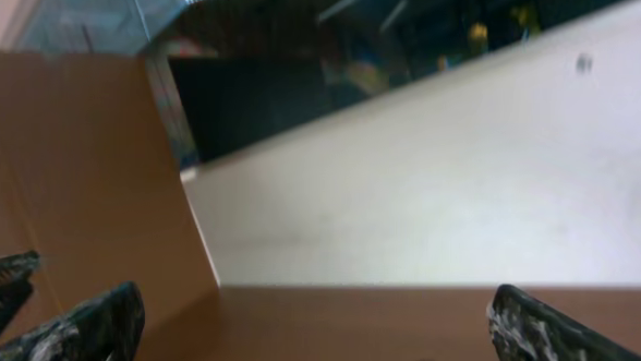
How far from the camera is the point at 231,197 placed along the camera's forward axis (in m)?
1.012

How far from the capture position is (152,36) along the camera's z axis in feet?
4.851

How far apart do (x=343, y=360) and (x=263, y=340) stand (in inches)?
8.01

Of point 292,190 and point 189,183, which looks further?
point 189,183

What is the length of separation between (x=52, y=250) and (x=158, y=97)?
1.814 feet

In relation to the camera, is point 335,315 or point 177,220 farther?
point 177,220

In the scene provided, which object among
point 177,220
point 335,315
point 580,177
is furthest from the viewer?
point 177,220

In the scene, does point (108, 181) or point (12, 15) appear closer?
point (108, 181)

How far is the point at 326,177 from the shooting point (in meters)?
0.797

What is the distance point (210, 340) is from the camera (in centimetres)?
74.7

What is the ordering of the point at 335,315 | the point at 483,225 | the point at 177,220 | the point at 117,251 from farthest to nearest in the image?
the point at 177,220 > the point at 117,251 > the point at 335,315 > the point at 483,225

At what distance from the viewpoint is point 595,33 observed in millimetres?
473

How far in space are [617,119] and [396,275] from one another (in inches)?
18.35

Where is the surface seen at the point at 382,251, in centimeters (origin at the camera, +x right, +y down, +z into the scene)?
(13.2, 15.2, 76.3)

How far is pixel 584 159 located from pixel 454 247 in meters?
0.255

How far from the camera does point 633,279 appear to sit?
0.520 meters

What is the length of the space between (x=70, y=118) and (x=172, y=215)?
0.372 m

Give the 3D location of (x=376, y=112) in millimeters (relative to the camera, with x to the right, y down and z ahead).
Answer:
(109, -131, 688)

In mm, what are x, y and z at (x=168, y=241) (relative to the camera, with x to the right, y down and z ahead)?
(-452, 181, 1044)

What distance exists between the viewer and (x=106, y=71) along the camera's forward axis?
0.978 meters

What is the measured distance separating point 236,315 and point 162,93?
0.747m

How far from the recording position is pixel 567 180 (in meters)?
0.535

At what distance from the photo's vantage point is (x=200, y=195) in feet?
3.608
